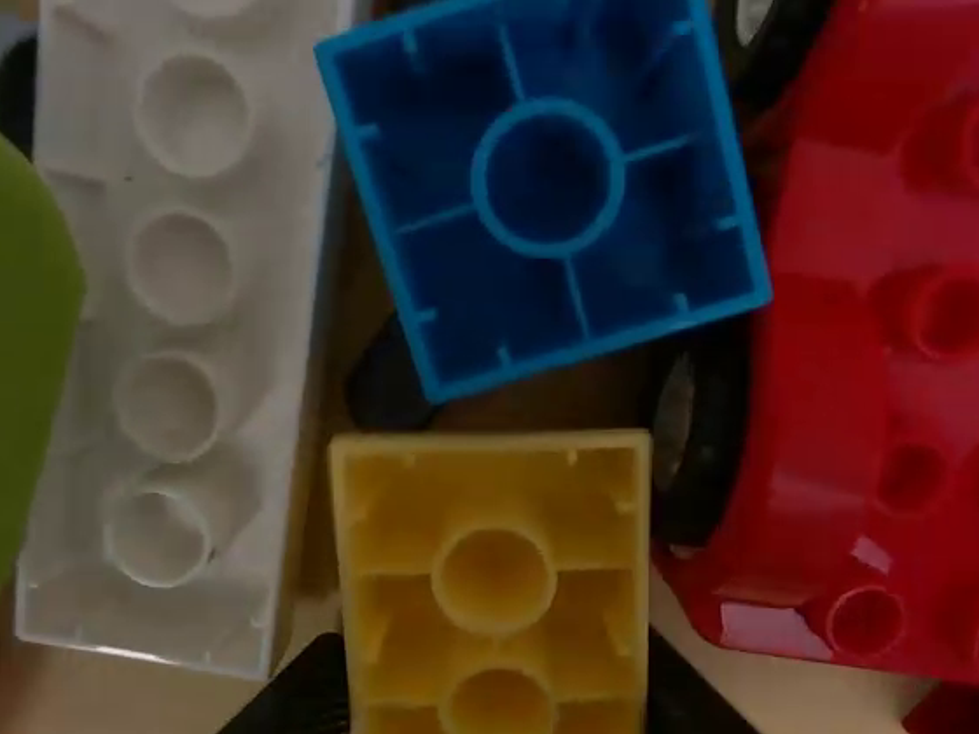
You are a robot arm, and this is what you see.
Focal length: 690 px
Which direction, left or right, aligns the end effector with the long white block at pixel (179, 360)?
Left, I think.
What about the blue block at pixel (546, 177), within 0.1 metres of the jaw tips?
yes
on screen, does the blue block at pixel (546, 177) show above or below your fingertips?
The blue block at pixel (546, 177) appears above the fingertips in the 2D image.
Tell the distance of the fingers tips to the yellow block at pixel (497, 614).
28 millimetres.
